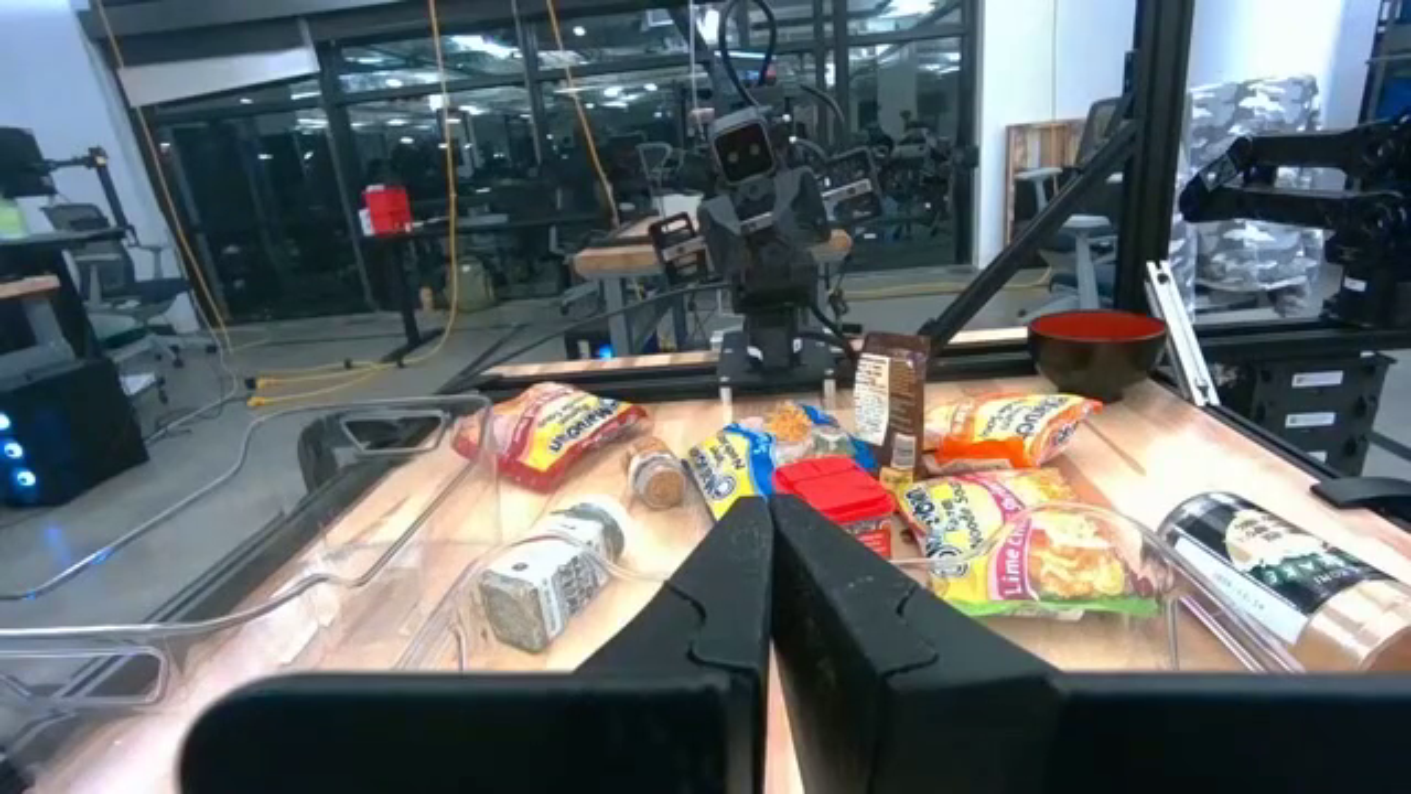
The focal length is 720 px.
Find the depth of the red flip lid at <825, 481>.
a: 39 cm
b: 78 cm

a

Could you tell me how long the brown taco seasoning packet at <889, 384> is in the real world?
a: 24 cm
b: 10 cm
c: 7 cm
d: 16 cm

b

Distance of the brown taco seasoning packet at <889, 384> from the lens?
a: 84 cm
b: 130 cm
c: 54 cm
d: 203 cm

c

